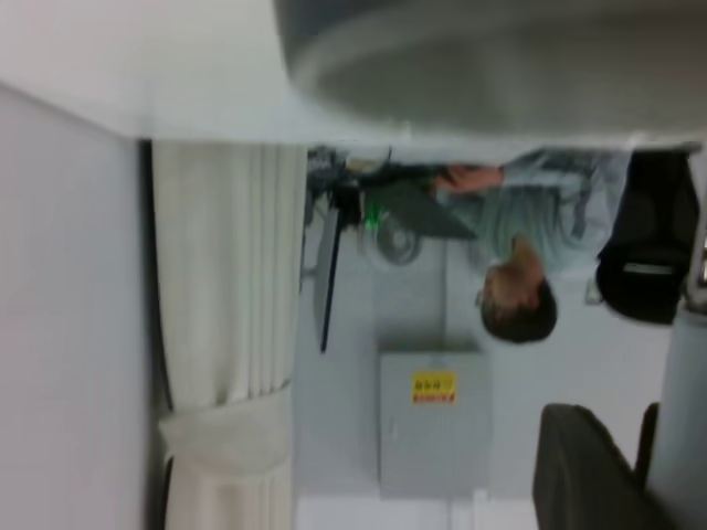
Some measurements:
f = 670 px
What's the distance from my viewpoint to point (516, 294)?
2.24 metres

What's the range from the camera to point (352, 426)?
3.64 metres

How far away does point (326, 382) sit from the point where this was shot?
3.63 metres

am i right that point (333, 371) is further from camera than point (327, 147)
yes

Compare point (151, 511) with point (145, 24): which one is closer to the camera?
point (145, 24)

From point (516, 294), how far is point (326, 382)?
1.63 metres

